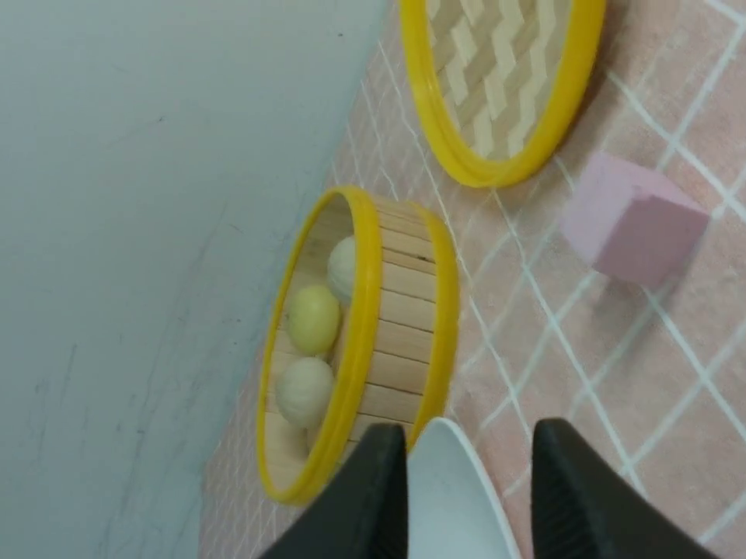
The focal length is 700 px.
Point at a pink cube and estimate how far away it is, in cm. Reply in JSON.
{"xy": [634, 222], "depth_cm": 24.8}
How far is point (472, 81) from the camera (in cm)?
44.5
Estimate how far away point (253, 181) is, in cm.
82.5
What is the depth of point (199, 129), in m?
0.776
